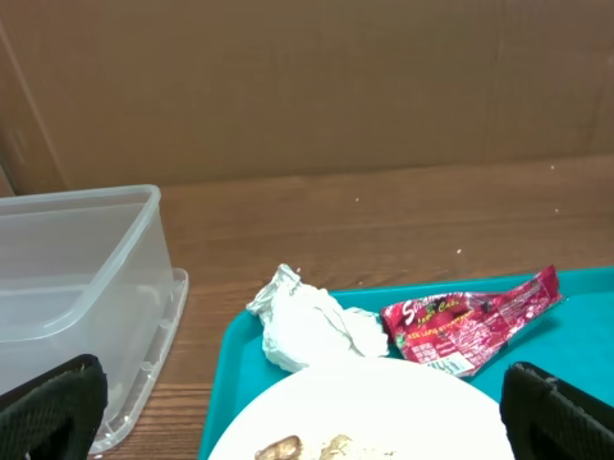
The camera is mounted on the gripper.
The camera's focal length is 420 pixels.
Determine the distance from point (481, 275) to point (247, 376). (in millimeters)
Approx. 228 millimeters.

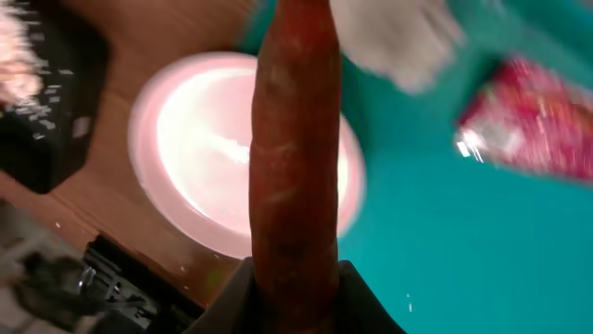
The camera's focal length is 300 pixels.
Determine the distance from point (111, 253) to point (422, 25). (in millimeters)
Approx. 408 millimeters.

